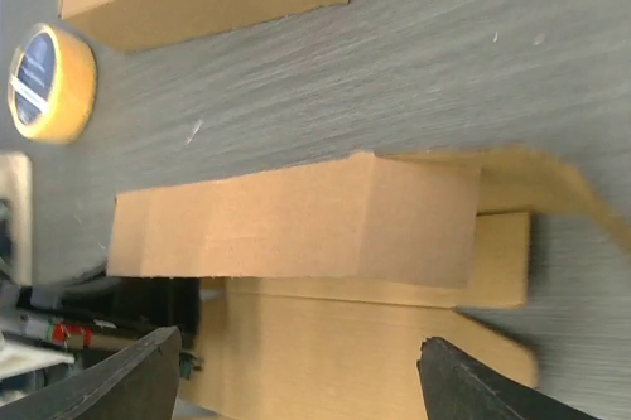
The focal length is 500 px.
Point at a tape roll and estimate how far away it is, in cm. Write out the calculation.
Location: (51, 76)
Edge pixels: (41, 139), (62, 31)
Size in the image = sqrt((62 - 41)^2 + (139 - 31)^2) = 110 px
Physical size: about 10.5 cm
Distance = focal length * physical size / size in the image = 500 * 10.5 / 110 = 47.7 cm
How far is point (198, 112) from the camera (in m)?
0.388
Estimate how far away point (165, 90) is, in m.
0.415
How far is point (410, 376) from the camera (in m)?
0.269
